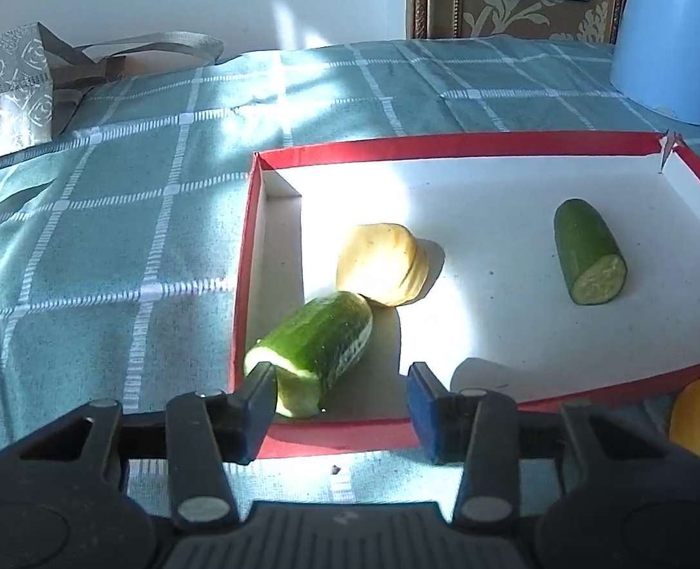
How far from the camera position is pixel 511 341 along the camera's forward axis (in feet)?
0.728

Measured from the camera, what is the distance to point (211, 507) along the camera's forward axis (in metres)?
0.064

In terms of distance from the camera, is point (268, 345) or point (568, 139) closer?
point (268, 345)

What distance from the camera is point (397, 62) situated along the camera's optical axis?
1.591 feet

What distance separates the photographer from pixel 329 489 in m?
0.177

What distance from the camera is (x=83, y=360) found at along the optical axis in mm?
214

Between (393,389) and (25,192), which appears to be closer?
(393,389)

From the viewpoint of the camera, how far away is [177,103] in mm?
425

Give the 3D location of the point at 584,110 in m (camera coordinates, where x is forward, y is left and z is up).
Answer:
(0.405, -0.229, 0.165)

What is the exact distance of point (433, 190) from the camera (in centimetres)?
30.4

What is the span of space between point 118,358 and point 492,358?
0.590ft

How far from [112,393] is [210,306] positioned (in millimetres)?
70

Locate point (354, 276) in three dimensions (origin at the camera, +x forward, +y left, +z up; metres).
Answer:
(0.228, -0.002, 0.004)

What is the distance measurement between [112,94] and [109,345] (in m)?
0.367

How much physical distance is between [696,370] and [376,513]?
0.618 ft

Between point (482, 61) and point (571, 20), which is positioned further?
point (571, 20)

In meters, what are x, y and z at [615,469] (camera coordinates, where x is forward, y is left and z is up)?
(0.064, -0.042, -0.030)

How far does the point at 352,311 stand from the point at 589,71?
479 mm

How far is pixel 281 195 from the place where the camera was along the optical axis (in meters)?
0.305

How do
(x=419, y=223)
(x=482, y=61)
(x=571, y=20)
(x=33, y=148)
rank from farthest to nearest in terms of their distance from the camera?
(x=571, y=20), (x=482, y=61), (x=33, y=148), (x=419, y=223)

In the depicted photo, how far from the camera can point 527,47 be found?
529 mm

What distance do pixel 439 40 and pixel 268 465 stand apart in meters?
0.568

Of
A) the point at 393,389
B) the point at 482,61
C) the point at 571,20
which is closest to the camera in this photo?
the point at 393,389
